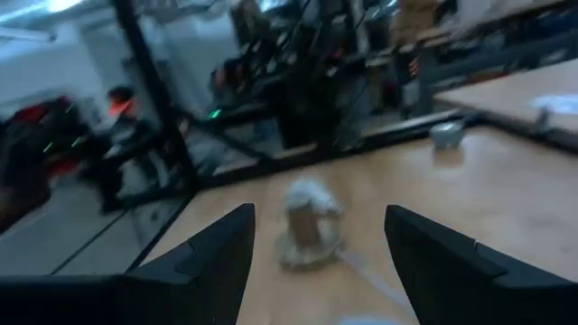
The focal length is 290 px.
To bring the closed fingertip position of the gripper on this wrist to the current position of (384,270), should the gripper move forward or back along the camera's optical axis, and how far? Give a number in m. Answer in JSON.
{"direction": "forward", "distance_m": 0.229}

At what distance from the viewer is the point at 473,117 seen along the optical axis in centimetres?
69.1

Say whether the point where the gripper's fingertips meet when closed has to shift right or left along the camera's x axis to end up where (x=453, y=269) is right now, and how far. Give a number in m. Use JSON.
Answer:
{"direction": "right", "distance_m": 0.028}

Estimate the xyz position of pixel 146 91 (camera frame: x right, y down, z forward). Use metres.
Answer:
(-0.338, -0.168, 0.683)

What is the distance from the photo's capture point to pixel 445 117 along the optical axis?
2.436ft

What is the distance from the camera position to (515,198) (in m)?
0.394

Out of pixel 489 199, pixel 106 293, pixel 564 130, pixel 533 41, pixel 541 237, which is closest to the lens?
pixel 106 293

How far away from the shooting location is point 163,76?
693mm

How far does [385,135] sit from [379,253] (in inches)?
17.54

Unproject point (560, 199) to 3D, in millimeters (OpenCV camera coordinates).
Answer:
(340, 45, 368)

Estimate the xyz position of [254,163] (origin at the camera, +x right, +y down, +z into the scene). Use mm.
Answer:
(-101, 1, 803)

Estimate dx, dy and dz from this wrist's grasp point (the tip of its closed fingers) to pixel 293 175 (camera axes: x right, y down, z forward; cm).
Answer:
(-0.6, 1.0, 59.9)

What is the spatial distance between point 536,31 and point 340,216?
3.332 meters

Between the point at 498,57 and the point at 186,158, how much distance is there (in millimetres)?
2636

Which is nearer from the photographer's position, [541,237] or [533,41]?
[541,237]

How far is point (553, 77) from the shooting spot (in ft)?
2.957

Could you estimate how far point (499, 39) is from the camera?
9.112 ft

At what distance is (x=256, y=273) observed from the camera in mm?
395

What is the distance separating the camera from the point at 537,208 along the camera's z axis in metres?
0.363

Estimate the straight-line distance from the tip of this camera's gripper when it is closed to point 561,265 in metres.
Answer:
0.313

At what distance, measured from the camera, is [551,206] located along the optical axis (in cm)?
36.0

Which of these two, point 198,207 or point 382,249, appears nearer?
point 382,249

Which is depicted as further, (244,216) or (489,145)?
(489,145)

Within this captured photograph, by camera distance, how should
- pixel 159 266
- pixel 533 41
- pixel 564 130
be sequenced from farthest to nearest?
1. pixel 533 41
2. pixel 564 130
3. pixel 159 266

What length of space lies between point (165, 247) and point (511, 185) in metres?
0.576

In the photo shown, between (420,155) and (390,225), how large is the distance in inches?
22.24

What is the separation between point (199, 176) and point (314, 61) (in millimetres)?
431
